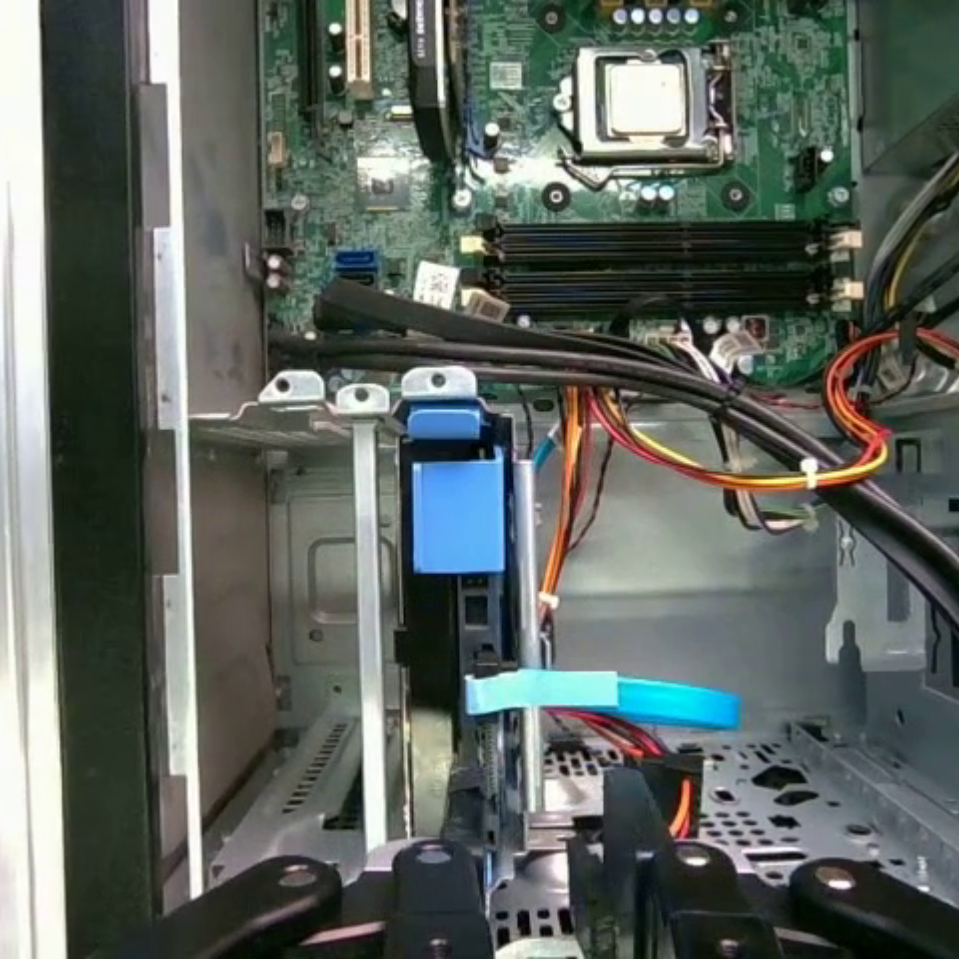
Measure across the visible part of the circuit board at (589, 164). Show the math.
Physical size ≈ 24.3 cm
Opposite edges: (264, 164), (850, 164)
Size in the image = 850 - 264 = 586 px
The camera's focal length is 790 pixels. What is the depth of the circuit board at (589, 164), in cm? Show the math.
Depth = focal length * physical size / size in the image = 790 * 24.3 / 586 = 32.8 cm
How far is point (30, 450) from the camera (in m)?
0.336
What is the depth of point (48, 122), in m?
0.165
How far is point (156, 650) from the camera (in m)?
0.170
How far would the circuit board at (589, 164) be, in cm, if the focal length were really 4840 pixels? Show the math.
Depth = focal length * physical size / size in the image = 4840 * 24.3 / 586 = 200.7 cm
